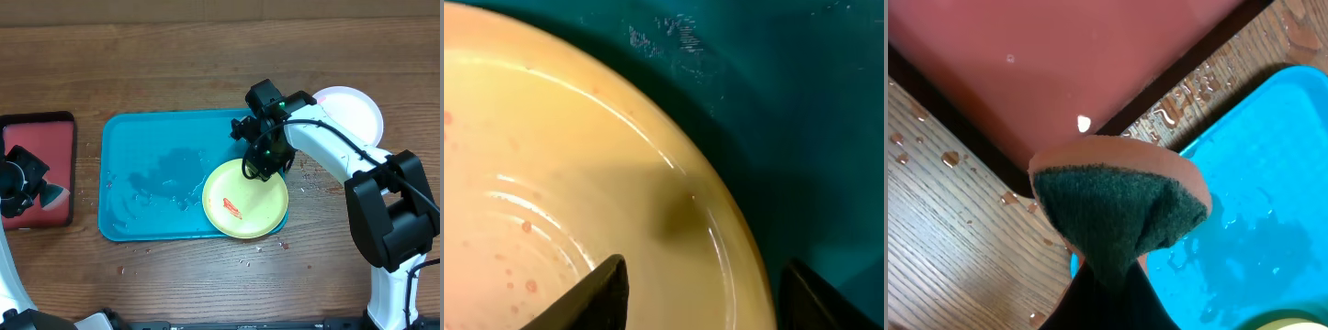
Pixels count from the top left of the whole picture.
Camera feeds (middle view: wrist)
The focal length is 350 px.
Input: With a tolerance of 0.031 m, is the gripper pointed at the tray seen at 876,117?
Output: No
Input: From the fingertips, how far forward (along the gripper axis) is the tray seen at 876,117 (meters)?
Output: 0.017 m
